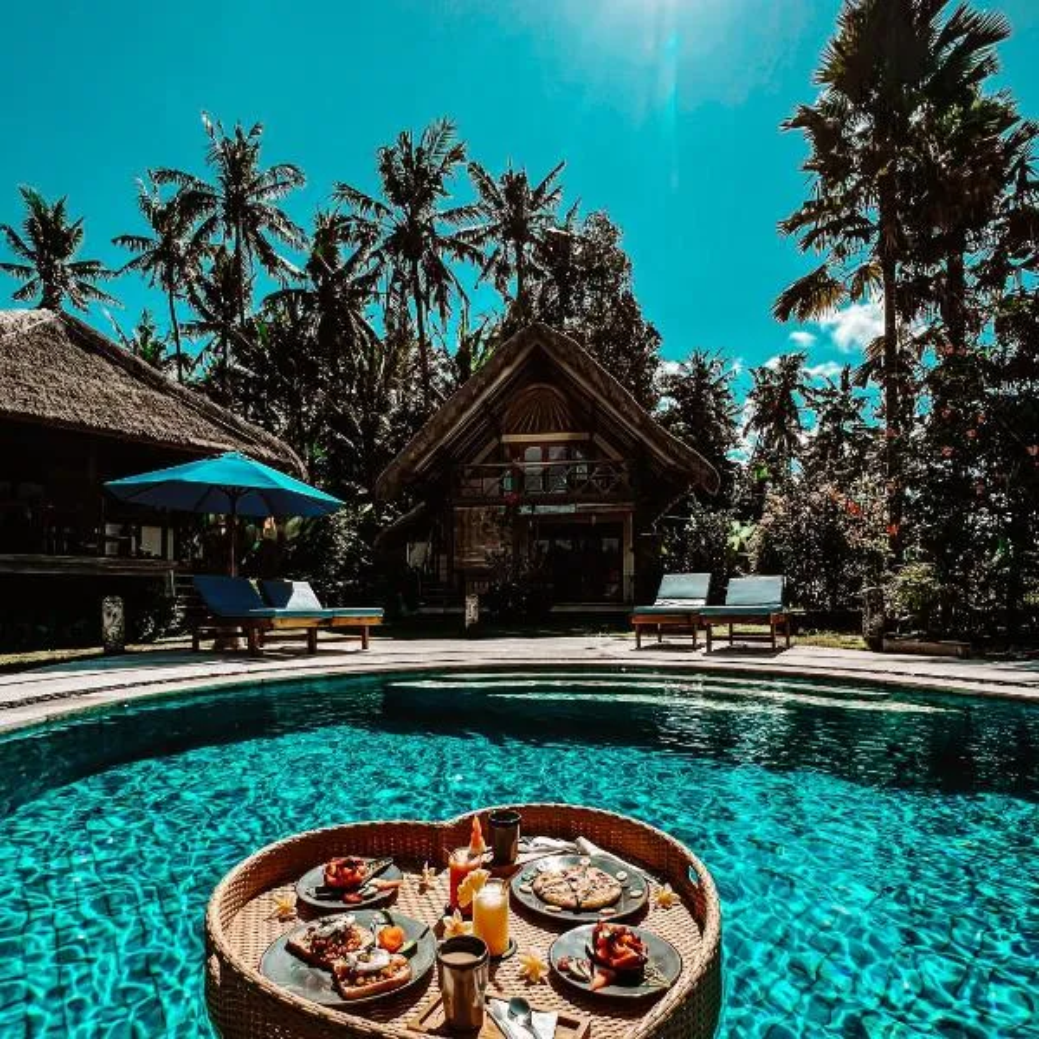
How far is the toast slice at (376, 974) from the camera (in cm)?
197.2
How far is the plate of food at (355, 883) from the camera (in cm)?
251.6
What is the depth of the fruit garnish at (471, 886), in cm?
228.1
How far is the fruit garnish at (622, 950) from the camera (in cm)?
205.7
